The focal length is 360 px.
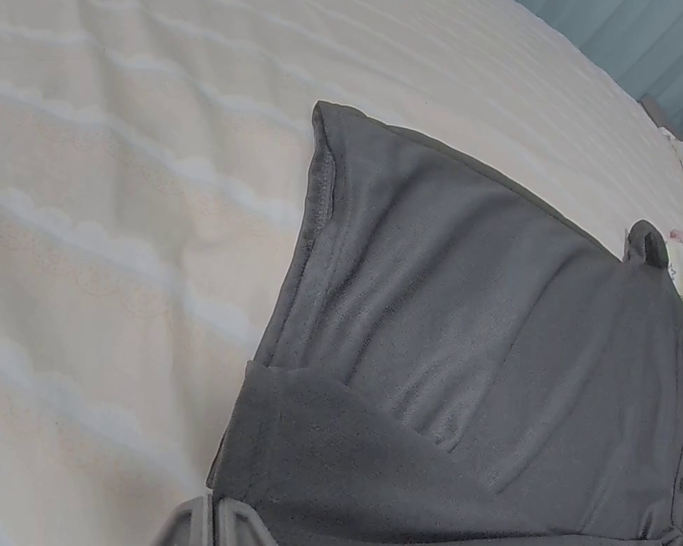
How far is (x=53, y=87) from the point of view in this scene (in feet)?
0.618

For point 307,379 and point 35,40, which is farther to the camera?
point 35,40

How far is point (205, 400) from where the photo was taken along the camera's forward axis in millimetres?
151

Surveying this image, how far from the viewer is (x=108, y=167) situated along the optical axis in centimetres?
17.8

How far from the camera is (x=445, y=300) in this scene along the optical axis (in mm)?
240

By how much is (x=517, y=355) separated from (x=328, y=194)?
0.556 feet

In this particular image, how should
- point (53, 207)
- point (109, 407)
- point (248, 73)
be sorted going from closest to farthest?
point (109, 407)
point (53, 207)
point (248, 73)

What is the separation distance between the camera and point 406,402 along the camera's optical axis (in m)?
0.192

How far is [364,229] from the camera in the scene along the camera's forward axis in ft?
0.746

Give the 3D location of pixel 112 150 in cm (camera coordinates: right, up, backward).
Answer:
(-13.1, 7.9, -18.4)

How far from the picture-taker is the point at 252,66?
27.6cm

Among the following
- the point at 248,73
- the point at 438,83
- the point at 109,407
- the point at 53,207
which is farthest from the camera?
the point at 438,83

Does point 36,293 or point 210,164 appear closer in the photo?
point 36,293

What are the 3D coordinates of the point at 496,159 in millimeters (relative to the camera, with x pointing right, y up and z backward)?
(158, 112, -366)

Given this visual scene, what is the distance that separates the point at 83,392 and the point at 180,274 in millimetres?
76

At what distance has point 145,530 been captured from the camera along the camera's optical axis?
0.114 meters

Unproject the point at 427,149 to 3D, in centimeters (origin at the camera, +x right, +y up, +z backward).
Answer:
(7.2, 9.8, -29.8)

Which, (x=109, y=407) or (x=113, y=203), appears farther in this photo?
(x=113, y=203)

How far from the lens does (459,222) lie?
280mm

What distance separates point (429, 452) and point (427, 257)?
12.0 cm

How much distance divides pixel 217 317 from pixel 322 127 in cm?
16.6

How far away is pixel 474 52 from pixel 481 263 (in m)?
0.398

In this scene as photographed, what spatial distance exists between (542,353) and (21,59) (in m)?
0.460
